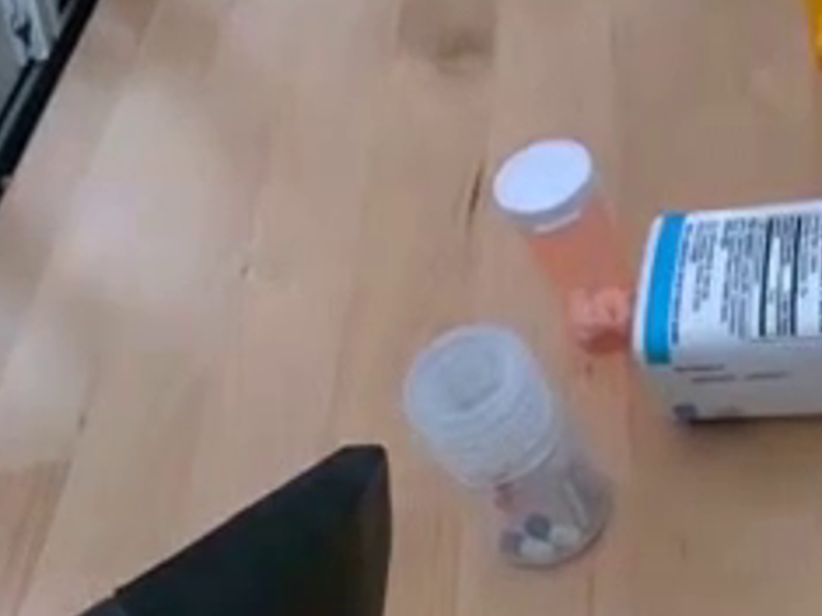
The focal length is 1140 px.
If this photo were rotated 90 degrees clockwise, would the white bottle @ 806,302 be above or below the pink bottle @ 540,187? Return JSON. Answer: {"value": "below"}
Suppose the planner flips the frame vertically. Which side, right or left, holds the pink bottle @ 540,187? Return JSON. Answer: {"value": "right"}
